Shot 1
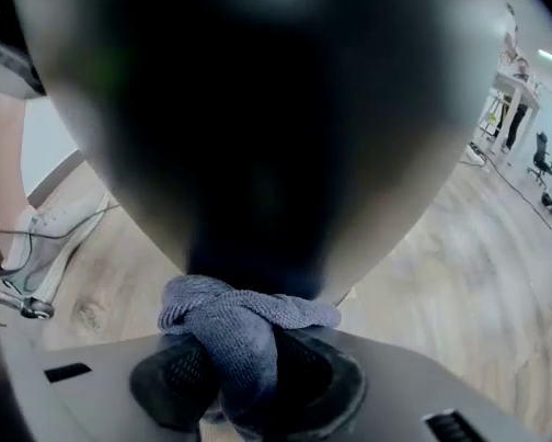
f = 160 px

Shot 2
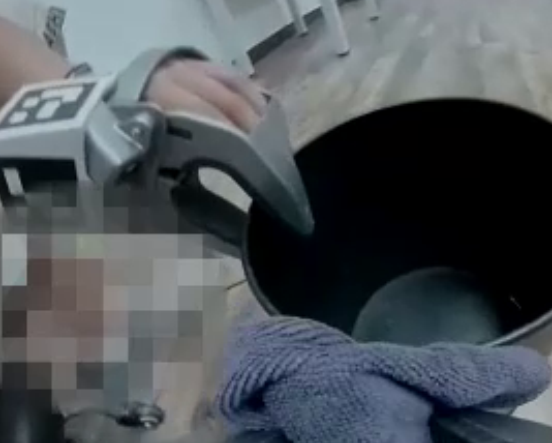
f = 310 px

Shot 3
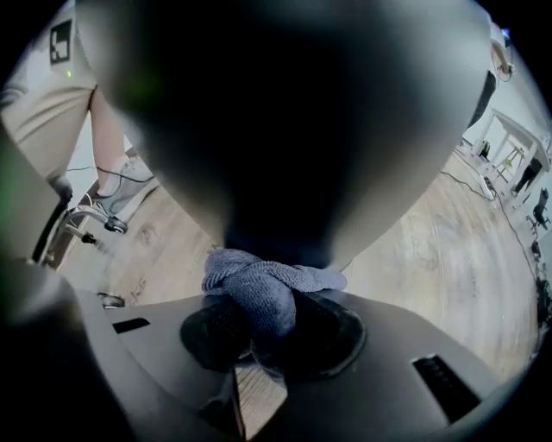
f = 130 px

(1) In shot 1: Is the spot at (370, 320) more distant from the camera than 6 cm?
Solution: Yep.
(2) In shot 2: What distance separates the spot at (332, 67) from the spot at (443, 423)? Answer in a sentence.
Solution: I'd say 137.3 cm.
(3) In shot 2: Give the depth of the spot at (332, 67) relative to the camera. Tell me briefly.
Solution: Depth: 124.0 cm.
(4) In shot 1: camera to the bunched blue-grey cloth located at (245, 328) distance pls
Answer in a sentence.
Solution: The camera is 6.4 cm from the bunched blue-grey cloth located at (245, 328).
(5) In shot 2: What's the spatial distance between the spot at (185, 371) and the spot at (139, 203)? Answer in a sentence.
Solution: My estimate is 35.2 cm.
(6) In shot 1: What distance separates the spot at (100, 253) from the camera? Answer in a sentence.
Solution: That's 19.3 cm.
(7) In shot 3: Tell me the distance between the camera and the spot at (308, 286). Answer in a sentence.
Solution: It's roughly 8.3 cm from the lens.
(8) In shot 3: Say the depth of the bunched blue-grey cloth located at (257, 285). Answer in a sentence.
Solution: I'd say 7.6 cm.
